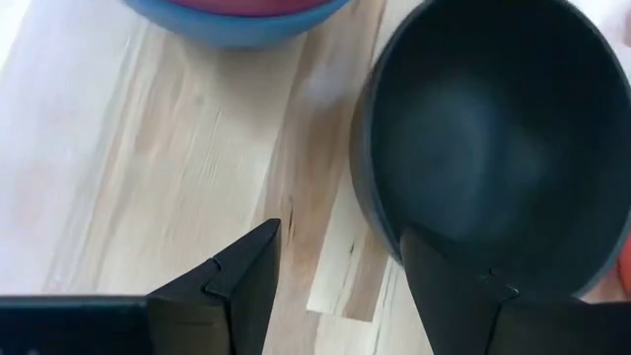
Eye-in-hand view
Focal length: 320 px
Q1. In camera terms, does the TCP go up or down to point at the black round bowl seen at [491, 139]?
A1. up

Q2. Camera-to-black round bowl range in cm? Digits only.
A2. 20.0

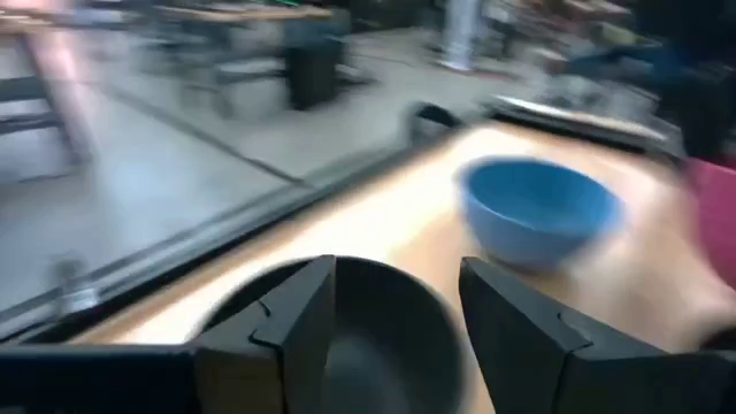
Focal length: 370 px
Q3. In camera terms, does the TCP go up or down to point at the black round bowl seen at [395, 368]?
A3. down

Q4. Camera-to-blue bowl seen at [541, 208] range in cm? Digits only.
A4. 41.1

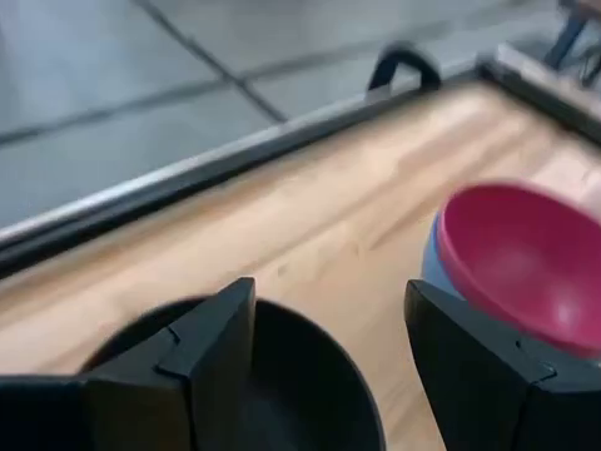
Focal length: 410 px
Q5. In camera terms, does the TCP go up or down to point at the black round bowl seen at [311, 411]?
A5. down

Q6. Camera-to-blue bowl seen at [432, 267] range in cm? Digits only.
A6. 30.8

